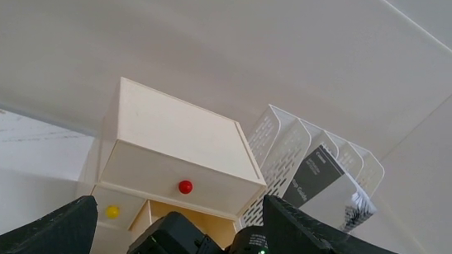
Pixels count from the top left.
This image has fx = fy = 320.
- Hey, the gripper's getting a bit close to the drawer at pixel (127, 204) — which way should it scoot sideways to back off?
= right
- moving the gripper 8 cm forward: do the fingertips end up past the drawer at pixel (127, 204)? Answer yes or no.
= no
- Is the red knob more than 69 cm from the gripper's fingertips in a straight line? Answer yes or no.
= no
